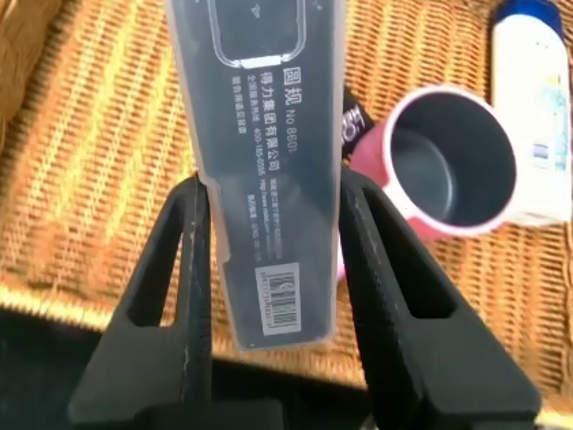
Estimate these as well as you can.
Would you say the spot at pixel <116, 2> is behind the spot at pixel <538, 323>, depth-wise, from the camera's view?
no
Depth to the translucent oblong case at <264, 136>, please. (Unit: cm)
10.1 centimetres
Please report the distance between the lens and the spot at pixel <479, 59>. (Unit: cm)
36.2 centimetres
